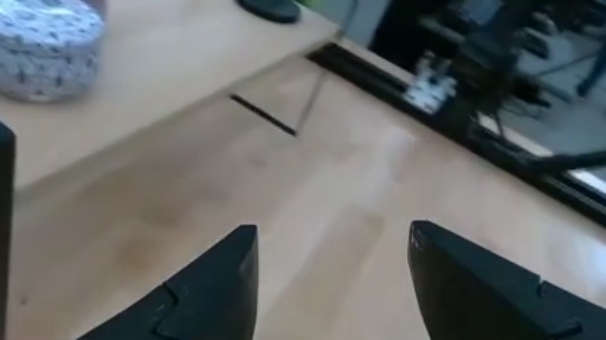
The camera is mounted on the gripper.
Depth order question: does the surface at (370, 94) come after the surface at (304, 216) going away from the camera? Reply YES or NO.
YES
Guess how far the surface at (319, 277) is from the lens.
420 millimeters
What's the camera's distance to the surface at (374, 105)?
739 millimeters
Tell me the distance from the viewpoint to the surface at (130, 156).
447 millimeters
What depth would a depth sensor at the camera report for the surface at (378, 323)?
406 millimeters
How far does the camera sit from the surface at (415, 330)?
416 millimeters
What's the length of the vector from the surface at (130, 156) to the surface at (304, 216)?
179 millimeters
